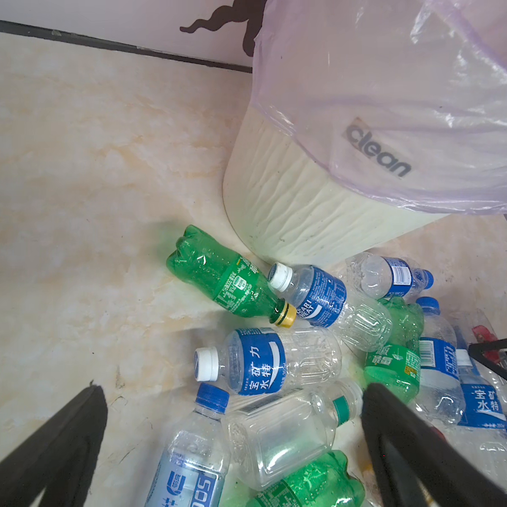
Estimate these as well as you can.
<question>What should the robot do to move the green bottle at (203,263) to where the round cream-white ribbed plastic bin at (298,219) is? Give the distances along the camera's left/right, up/down and forward/back.</question>
<answer>9.9 cm right, 4.3 cm up and 2.5 cm back.</answer>
<question>Which 3D move takes the round cream-white ribbed plastic bin at (298,219) to the yellow cap at (287,317), stated as camera left/right, up/down and forward/back distances?</question>
<answer>0.3 cm left, 10.4 cm down and 4.4 cm forward.</answer>
<question>Is the width of the green bottle under 10 cm?</question>
<answer>Yes.</answer>
